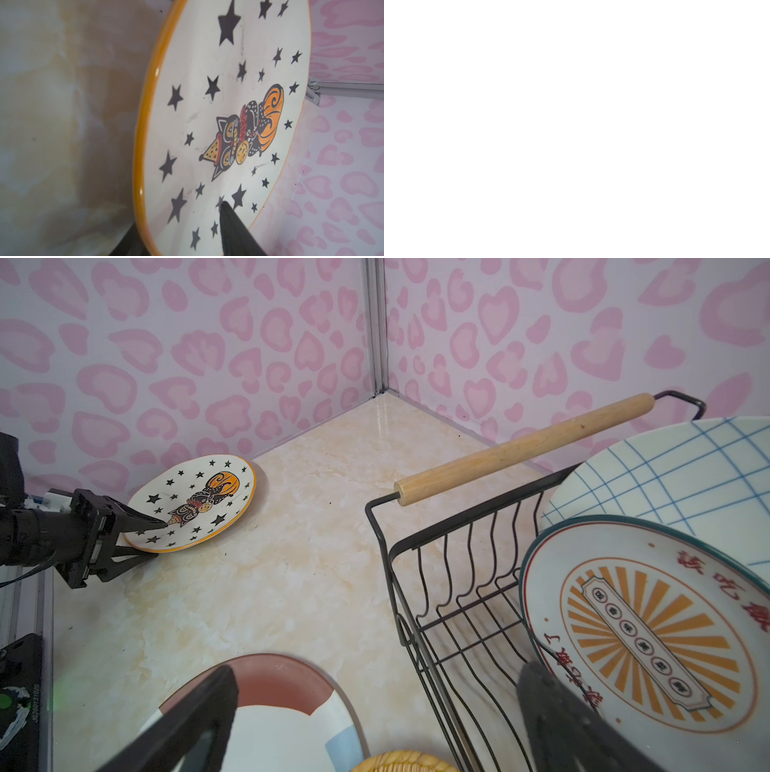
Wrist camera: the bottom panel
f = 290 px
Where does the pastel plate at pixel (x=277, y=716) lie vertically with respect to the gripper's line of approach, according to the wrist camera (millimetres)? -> 217 millimetres down.
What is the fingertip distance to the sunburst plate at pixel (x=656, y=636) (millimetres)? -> 242 millimetres.
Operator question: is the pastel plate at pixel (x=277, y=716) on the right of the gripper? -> No.
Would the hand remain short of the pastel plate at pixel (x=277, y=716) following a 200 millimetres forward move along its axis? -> No.
